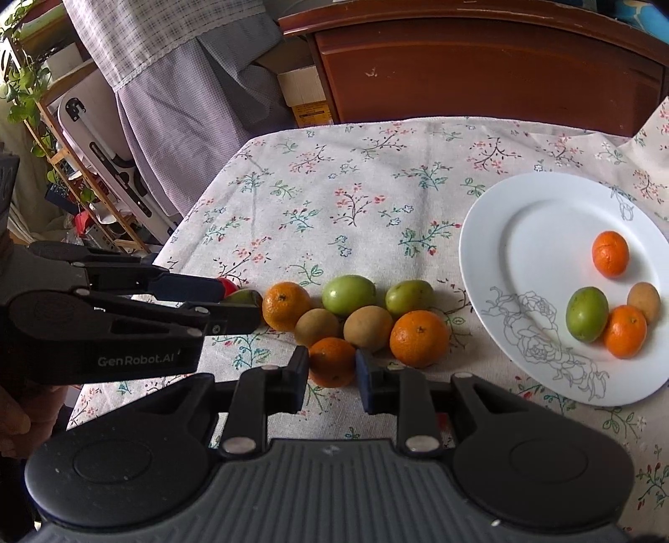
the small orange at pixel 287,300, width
29 mm
